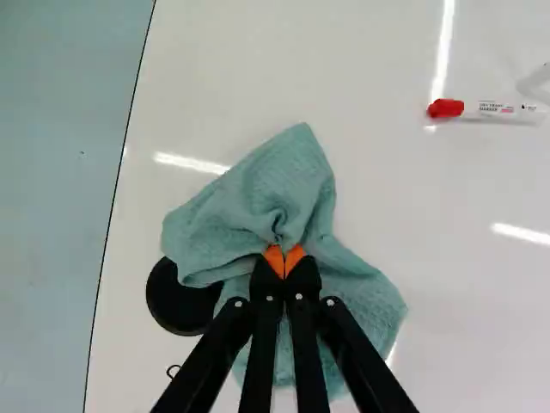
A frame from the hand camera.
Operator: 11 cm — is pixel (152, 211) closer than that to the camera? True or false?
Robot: false
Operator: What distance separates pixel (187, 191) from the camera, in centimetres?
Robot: approximately 21.8 cm
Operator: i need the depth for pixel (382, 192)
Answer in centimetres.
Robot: approximately 21.5 cm
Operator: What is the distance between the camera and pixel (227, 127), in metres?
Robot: approximately 0.219 m
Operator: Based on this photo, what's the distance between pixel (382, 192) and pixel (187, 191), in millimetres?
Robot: approximately 205 mm
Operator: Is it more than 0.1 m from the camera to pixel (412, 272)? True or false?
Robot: true
